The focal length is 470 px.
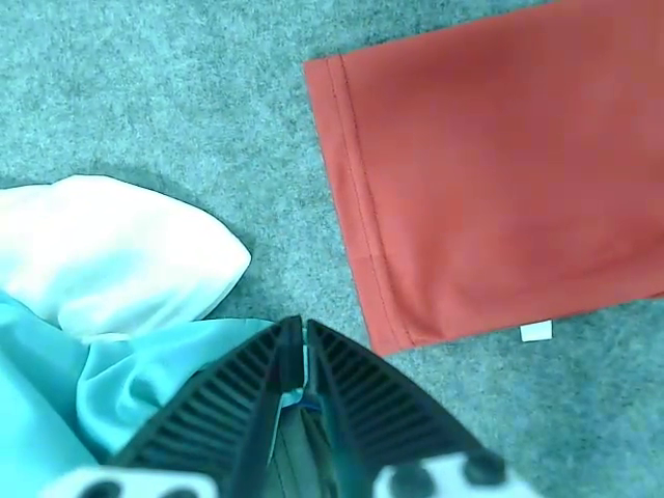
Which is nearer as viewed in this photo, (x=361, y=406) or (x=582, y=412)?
(x=361, y=406)

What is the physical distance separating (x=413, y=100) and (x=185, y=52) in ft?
0.37

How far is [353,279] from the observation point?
9.17 inches

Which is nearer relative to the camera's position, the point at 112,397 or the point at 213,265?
the point at 112,397

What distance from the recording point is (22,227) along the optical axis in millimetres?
236

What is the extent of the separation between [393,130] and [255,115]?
0.07 metres

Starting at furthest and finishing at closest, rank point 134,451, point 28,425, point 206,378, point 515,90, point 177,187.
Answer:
point 177,187 → point 515,90 → point 28,425 → point 206,378 → point 134,451

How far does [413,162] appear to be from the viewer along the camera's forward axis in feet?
0.73

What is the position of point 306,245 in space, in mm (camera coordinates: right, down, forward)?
(-12, -2, 240)

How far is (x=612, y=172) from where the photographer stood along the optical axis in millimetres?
220

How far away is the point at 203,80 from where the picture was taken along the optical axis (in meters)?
0.23

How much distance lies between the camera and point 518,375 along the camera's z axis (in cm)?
24.3

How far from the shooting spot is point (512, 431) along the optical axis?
0.815 feet

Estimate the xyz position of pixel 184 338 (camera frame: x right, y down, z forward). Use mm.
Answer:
(-65, 39, 207)

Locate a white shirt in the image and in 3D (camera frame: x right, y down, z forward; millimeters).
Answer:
(114, 254), at (-109, 2, 237)

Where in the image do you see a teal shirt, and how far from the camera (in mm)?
(134, 383), 186 mm

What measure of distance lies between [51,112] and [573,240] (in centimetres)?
26.7

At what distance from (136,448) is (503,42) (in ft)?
0.72

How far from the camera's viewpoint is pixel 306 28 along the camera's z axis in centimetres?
22.4
